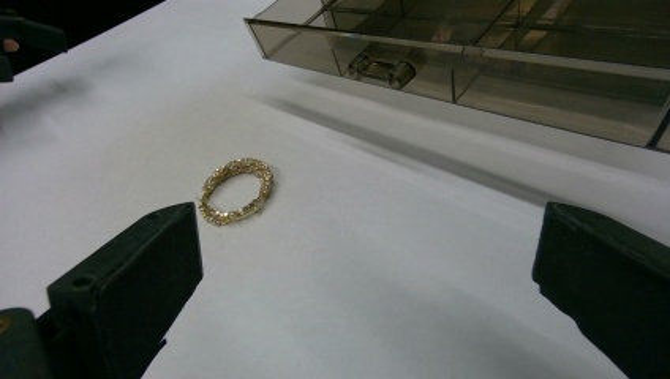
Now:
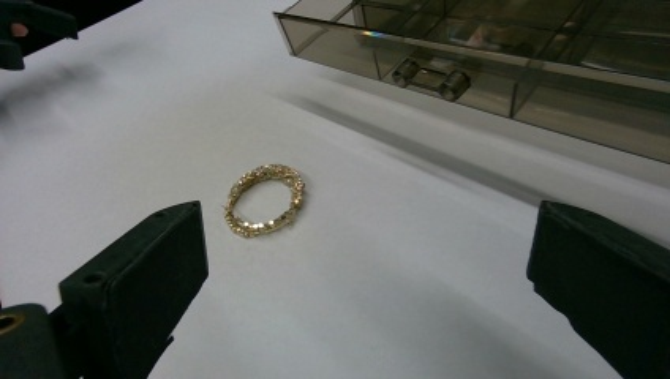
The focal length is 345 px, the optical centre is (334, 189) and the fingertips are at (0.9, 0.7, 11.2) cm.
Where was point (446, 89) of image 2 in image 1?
[393, 78]
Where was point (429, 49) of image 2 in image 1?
[379, 44]
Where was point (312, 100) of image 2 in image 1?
[285, 100]
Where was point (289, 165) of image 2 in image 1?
[260, 159]
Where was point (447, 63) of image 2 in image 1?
[396, 56]
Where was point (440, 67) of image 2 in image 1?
[388, 59]
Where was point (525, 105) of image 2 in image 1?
[468, 91]
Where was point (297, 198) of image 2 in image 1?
[266, 187]
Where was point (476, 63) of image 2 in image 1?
[421, 55]
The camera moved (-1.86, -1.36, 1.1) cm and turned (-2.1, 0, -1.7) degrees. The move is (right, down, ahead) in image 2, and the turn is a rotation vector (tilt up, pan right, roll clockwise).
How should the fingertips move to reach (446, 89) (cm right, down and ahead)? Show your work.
Match in image 1: (393, 78)
Lens distortion: small
With the camera's turn undone = (393, 78) rotated by (2.1, 0, 1.7) degrees = (397, 66)
Parallax in x = 397 - 446 = -49 px
Pixels from centre = 397 - 334 = 63 px
Depth = (focal length * move right - pixels from centre * move ahead) / parallax = (345 * (-1.86) - 63 * 1.1) / (-49) = (-641.7 - 69.3) / (-49) = -711 / (-49) = 14.5 cm
Right of the camera = (x - centre x) * depth / focal length = (446 - 334) * 14.5 / 345 = 4.7 cm
Down from the camera = (y - centre y) * depth / focal length = (89 - 189) * 14.5 / 345 = -4.2 cm
Offset = (right, down, depth) - fingertips = (4.7, -4.2, 14.5) - (0.9, 0.7, 11.2) = (3.8, -4.9, 3.3) cm
Would the fingertips close on that exact spot? no
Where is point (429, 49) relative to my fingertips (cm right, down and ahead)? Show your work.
Match in image 1: (379, 44)
Lens distortion: small
With the camera's turn undone = (379, 44) rotated by (2.1, 0, 1.7) degrees = (384, 30)
Parallax in x = 384 - 429 = -45 px
Pixels from centre = 384 - 334 = 50 px
Depth = (focal length * move right - pixels from centre * move ahead) / parallax = (345 * (-1.86) - 50 * 1.1) / (-45) = (-641.7 - 55) / (-45) = -696.7 / (-45) = 15.5 cm
Right of the camera = (x - centre x) * depth / focal length = (429 - 334) * 15.5 / 345 = 4.3 cm
Down from the camera = (y - centre y) * depth / focal length = (49 - 189) * 15.5 / 345 = -6.3 cm
Offset = (right, down, depth) - fingertips = (4.3, -6.3, 15.5) - (0.9, 0.7, 11.2) = (3.4, -7.0, 4.3) cm
Would the fingertips close on that exact spot? no
